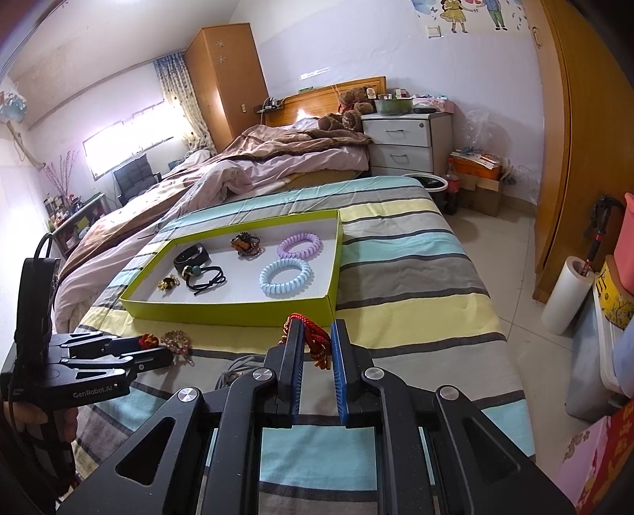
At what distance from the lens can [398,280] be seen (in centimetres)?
21.7

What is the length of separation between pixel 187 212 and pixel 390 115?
1.067 m

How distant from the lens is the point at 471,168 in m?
1.070

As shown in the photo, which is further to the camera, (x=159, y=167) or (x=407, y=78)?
(x=159, y=167)

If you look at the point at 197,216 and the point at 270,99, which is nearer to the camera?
the point at 197,216

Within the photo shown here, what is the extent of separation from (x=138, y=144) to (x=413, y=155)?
2.931 metres

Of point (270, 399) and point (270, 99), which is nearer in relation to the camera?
point (270, 399)

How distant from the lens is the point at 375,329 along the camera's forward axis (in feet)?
0.603

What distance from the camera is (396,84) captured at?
1276 millimetres

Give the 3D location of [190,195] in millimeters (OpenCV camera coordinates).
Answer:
(-453, -257, 781)

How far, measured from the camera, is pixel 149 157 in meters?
2.219

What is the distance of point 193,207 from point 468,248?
1185 mm

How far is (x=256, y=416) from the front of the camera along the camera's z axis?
6.1cm

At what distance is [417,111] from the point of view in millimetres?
975

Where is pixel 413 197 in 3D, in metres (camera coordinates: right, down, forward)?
(0.155, -0.108, 0.354)

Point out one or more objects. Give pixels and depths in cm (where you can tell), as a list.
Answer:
- paper roll [567,293]
- lime green tray [221,307]: 19.9 cm
- white nightstand [408,139]: 104.6 cm
- red cord charm [312,337]

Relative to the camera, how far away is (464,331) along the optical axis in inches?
6.20

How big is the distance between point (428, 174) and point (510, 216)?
2.079 ft
